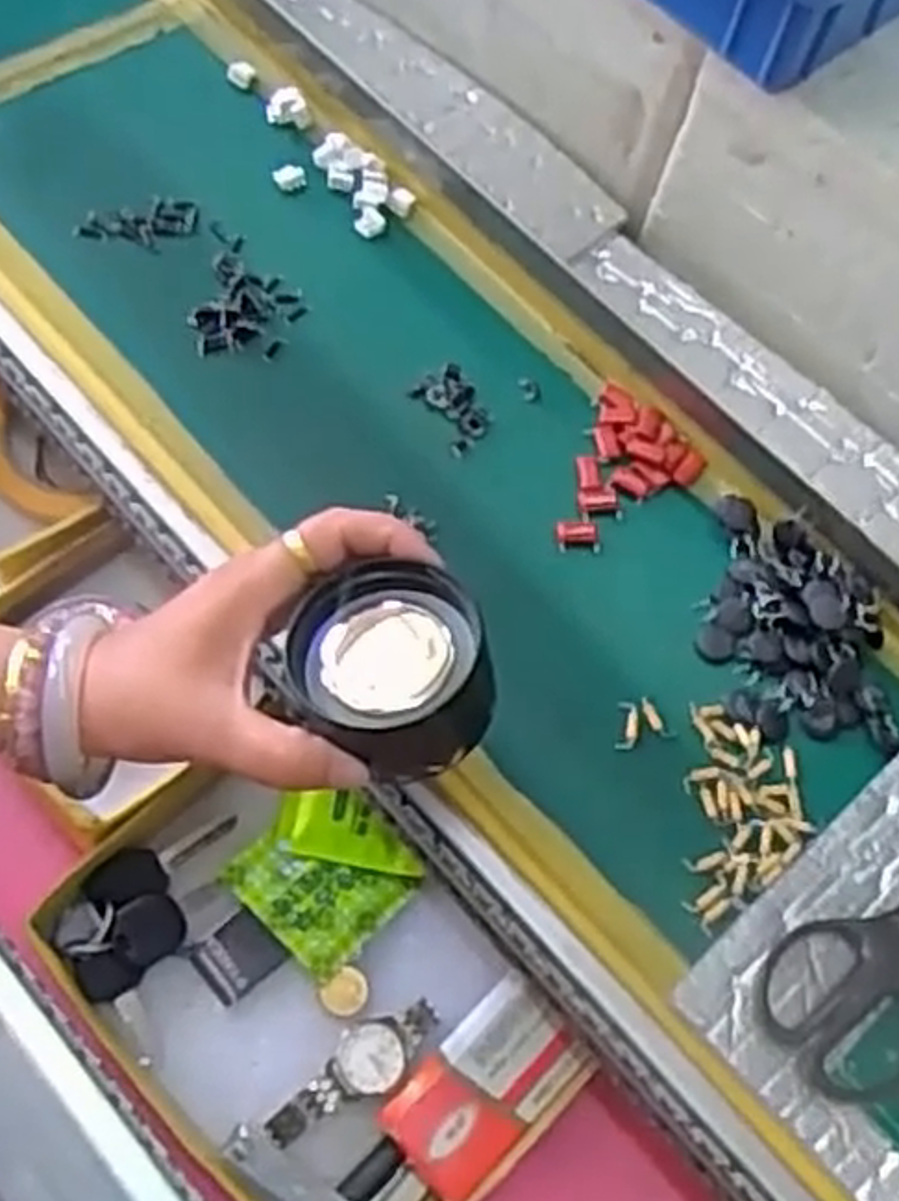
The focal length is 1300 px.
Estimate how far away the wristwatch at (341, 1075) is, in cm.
51.9
